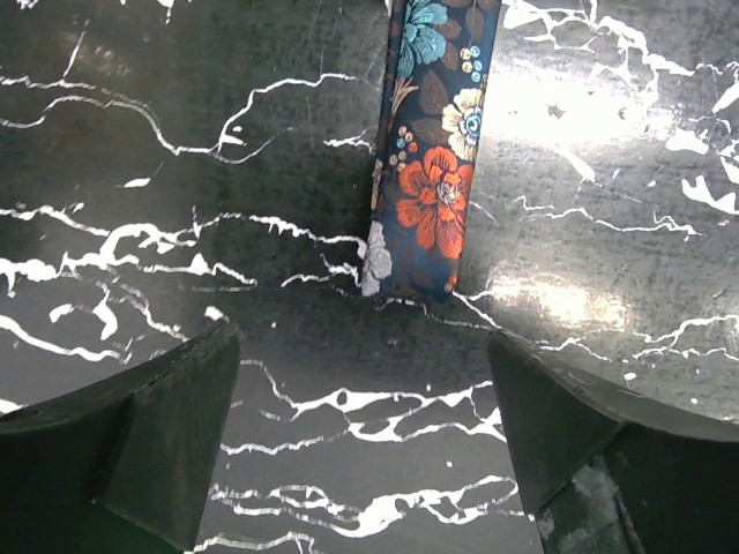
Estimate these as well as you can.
In the left-right direction, the fabric at (440, 43) is displaced from the claw by 2.3 centimeters to the right.
